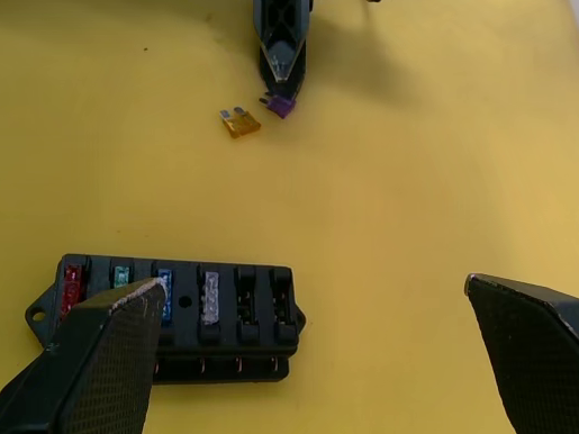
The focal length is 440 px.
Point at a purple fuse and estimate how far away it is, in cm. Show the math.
Location: (279, 105)
Opposite edges: (265, 94), (291, 111)
Apparent size = √((291 - 265)² + (111 - 94)²) = 31 px
Physical size ≈ 1.8 cm
Depth = focal length · physical size / apparent size = 440 · 1.8 / 31 = 25.5 cm
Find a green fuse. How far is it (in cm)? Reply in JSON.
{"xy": [121, 276], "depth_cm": 15.5}
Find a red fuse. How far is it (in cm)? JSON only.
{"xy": [73, 271], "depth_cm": 15.0}
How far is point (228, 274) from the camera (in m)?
0.172
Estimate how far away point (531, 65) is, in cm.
36.5
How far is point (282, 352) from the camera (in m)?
0.170
